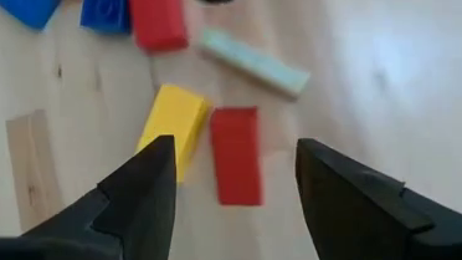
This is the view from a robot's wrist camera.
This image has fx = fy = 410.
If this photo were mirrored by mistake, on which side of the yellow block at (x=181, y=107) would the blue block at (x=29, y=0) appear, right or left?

right

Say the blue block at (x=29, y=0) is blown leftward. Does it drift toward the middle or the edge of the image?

the edge

